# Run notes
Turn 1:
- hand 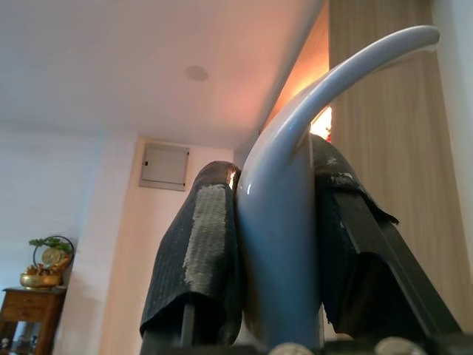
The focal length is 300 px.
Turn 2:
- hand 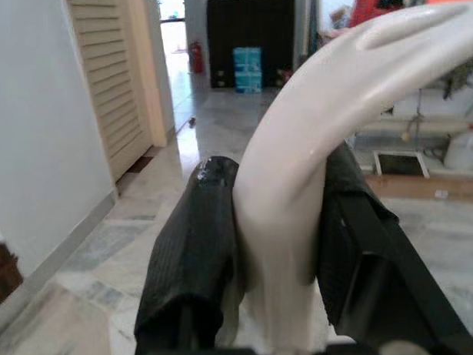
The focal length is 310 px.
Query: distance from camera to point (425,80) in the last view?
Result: 75 mm.
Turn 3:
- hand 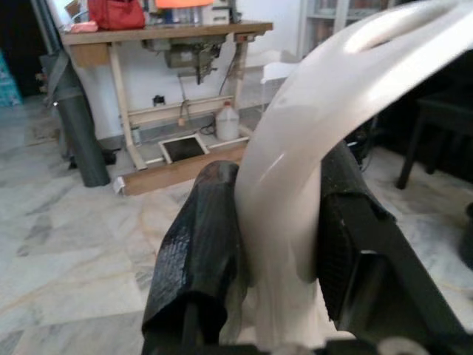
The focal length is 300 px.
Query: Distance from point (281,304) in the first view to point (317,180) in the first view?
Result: 30 mm
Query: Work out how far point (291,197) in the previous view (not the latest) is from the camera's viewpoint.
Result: It's roughly 62 mm from the lens.
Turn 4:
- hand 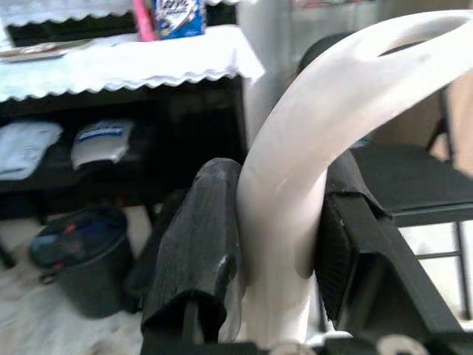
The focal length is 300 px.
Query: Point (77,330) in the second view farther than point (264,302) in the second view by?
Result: About 841 mm.
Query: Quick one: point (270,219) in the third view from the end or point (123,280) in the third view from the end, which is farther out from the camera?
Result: Point (123,280) in the third view from the end, by depth.
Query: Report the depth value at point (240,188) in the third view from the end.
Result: I'd say 72 mm.
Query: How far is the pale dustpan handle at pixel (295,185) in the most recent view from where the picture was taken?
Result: The camera is 62 mm from the pale dustpan handle at pixel (295,185) in the most recent view.
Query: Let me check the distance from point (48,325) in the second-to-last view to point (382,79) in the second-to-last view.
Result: The distance is about 1107 mm.
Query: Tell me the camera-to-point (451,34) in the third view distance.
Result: About 72 mm from the camera.
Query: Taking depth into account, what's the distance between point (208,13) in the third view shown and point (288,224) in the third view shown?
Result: Somewhere around 1623 mm.
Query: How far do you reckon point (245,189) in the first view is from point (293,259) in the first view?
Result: roughly 19 mm
